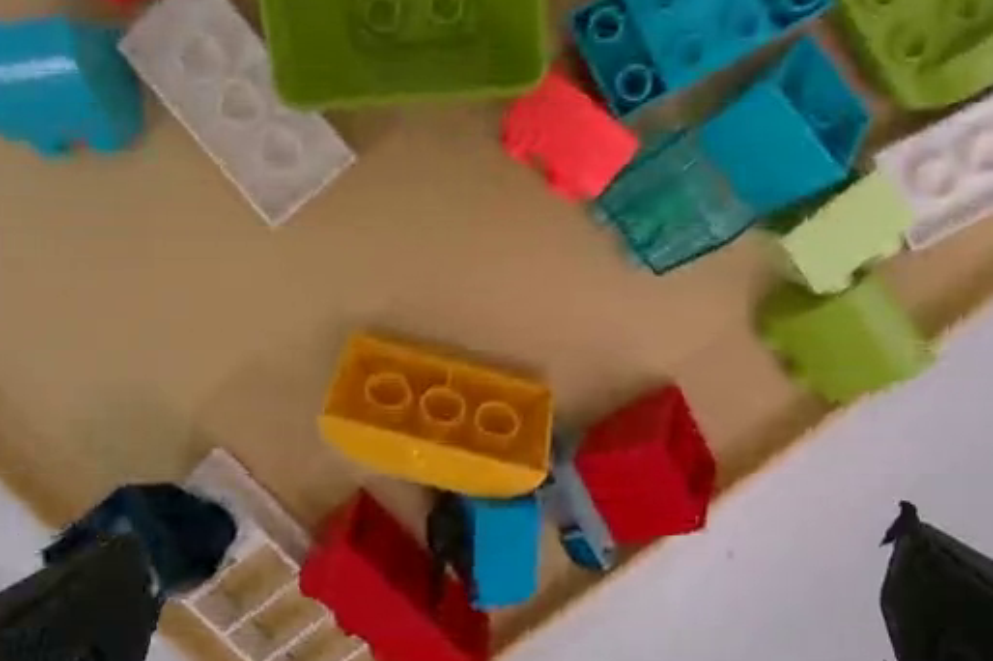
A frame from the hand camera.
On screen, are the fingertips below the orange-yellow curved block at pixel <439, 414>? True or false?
True.
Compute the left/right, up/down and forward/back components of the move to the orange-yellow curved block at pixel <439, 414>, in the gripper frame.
In the end effector's own frame, reaching the orange-yellow curved block at pixel <439, 414> takes a move of 2.3 centimeters left, 5.6 centimeters down and 11.4 centimeters forward.
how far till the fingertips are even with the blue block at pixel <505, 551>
Looking down the gripper's axis, the fingertips are behind the blue block at pixel <505, 551> by 9.3 centimeters.
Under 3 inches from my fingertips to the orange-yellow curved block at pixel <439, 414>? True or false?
false
